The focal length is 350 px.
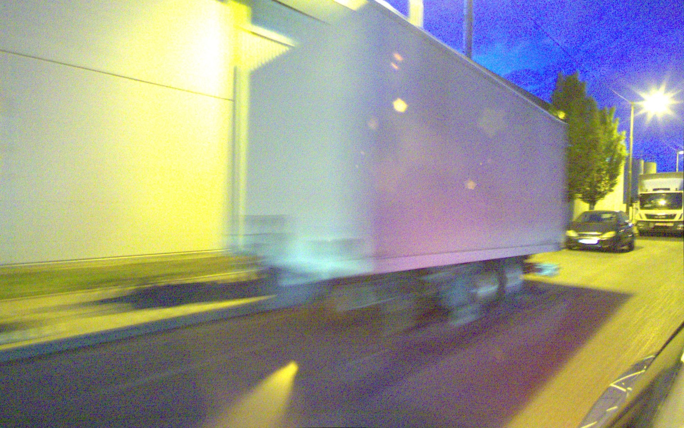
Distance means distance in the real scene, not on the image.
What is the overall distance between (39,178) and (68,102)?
1546 mm

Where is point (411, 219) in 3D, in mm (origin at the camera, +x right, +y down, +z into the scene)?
(788, 93, 3752)

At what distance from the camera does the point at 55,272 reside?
6386 mm

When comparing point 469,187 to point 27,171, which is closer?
point 469,187

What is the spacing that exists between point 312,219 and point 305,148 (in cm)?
73

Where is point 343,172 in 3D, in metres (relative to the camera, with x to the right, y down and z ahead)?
(0.05, -0.34, 3.30)

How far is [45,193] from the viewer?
686 cm

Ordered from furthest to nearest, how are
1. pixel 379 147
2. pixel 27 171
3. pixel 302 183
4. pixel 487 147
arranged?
pixel 27 171
pixel 487 147
pixel 302 183
pixel 379 147

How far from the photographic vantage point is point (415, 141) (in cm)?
384

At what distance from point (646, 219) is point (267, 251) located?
26479 mm

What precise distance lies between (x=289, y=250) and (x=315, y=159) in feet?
3.31

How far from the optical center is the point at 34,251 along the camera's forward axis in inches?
266

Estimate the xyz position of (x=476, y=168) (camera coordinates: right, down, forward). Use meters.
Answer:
(1.85, -0.52, 4.71)

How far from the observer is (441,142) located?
164 inches

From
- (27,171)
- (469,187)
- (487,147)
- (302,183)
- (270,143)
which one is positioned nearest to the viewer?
(302,183)

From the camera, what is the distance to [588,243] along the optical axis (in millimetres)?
13188

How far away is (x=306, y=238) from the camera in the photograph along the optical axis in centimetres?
368

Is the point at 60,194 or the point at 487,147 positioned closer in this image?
the point at 487,147

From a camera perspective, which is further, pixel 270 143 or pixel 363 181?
pixel 270 143

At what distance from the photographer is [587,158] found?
19406mm

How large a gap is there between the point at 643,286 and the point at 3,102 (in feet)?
40.8

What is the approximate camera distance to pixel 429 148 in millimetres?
3968

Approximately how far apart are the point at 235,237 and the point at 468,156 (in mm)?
3280
